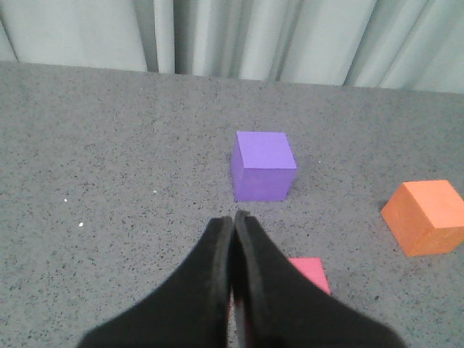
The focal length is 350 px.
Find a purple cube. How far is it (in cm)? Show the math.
Position in the image: (263, 166)
Opposite edges: (263, 132), (263, 200)
Apparent size = 200 - 132 = 68 px
Real size: about 8.1 cm
Depth = focal length * real size / apparent size = 350 * 8.1 / 68 = 41.7 cm
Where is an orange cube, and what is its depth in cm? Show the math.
Position in the image: (423, 214)
Opposite edges: (420, 181), (426, 254)
Apparent size = sqrt((426 - 420)^2 + (254 - 181)^2) = 73 px
Real size: about 8.0 cm
Depth = focal length * real size / apparent size = 350 * 8.0 / 73 = 38.4 cm
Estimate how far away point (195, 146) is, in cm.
48.0
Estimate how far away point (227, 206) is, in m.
0.414
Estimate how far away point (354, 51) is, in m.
0.607
